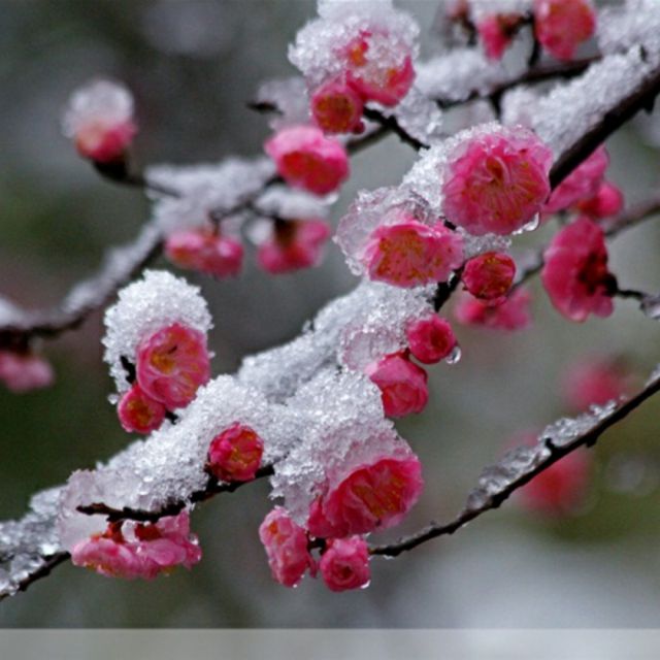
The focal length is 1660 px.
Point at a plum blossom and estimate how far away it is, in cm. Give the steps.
Location: (139, 549)
Edges: (71, 558), (197, 541)
Size in pixels = sqrt((197 - 71)^2 + (558 - 541)^2) = 127 px
Real size: about 2.6 cm
Depth = focal length * real size / size in pixels = 1660 * 2.6 / 127 = 34.0 cm
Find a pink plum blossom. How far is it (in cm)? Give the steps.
Location: (368, 498)
Edges: (309, 529), (421, 470)
Size in pixels = sqrt((421 - 309)^2 + (529 - 470)^2) = 127 px
Real size: about 2.5 cm
Depth = focal length * real size / size in pixels = 1660 * 2.5 / 127 = 32.7 cm
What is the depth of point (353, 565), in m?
0.349
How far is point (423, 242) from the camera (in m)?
0.333
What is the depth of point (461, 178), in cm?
33.3
